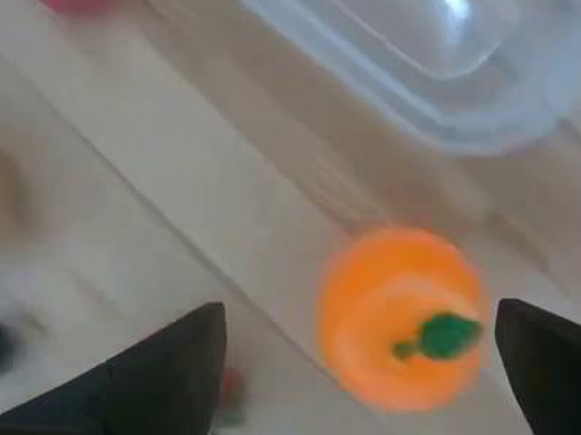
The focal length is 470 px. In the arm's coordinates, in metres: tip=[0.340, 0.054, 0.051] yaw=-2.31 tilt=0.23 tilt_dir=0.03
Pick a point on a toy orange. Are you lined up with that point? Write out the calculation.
Toy orange: pixel (401, 328)
Spot straight below the gripper: (369, 289)
Error right in the image ≈ 0.009 m
Error up in the image ≈ -0.010 m
Image right, in the arm's axes = (cos(yaw), sin(yaw)) = (cos(-2.31), sin(-2.31)) = (-0.674, -0.739)
Image up, in the arm's axes = (-sin(yaw), cos(yaw)) = (0.739, -0.674)
Move = error right × image right + error up × image up = 0.009 × (-0.674, -0.739) + (-0.010) × (0.739, -0.674) = (-0.013, 0.000) m
New position = tip + move = (0.340, 0.054) + (-0.013, 0.000) = (0.327, 0.054) m
Distance to move = √((-0.013)² + 0.000²) = 0.013 m
Lined up (within 0.02 m)? 0.013 < 0.02, so yes
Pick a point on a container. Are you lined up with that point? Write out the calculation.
Container: pixel (469, 51)
Spot straight below the gripper: (369, 289)
Error right in the image ≈ 0.029 m
Error up in the image ≈ 0.070 m
Image right, in the arm's axes = (cos(yaw), sin(yaw)) = (cos(-2.31), sin(-2.31)) = (-0.674, -0.739)
Image up, in the arm's axes = (-sin(yaw), cos(yaw)) = (0.739, -0.674)
Move = error right × image right + error up × image up = 0.029 × (-0.674, -0.739) + 0.070 × (0.739, -0.674) = (0.032, -0.069) m
New position = tip + move = (0.340, 0.054) + (0.032, -0.069) = (0.372, -0.015) m
Distance to move = √(0.032² + (-0.069)²) = 0.076 m
Lined up (within 0.02 m)? 0.076 ≥ 0.02, so no
